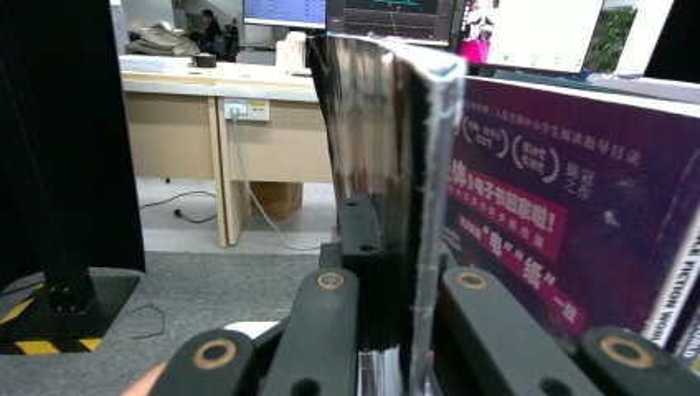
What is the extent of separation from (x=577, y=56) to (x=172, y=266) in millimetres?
2033

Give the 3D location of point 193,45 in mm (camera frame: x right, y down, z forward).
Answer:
(-677, -674, 1564)

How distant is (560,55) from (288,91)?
1.281 meters

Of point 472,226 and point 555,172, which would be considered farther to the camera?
point 472,226

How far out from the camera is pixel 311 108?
139.0 cm

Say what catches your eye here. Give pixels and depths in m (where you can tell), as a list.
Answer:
- magazine [388, 165]
- purple-covered book [570, 223]: 0.127 m

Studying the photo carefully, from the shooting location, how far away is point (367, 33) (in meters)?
1.646

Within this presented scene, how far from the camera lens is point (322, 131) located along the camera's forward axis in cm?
143.4

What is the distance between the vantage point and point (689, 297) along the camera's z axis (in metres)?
0.093

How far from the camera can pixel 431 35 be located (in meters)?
1.668

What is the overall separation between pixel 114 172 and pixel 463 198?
112.6 centimetres

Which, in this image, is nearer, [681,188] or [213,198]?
[681,188]

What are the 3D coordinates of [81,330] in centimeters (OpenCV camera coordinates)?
(-84.4, 42.1, 112.2)

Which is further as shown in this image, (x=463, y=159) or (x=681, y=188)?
(x=463, y=159)

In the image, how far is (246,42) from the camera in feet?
13.268

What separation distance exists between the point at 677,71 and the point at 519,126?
57.05 inches

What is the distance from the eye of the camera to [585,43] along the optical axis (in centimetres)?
162.1

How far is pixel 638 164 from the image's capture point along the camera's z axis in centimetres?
9.7
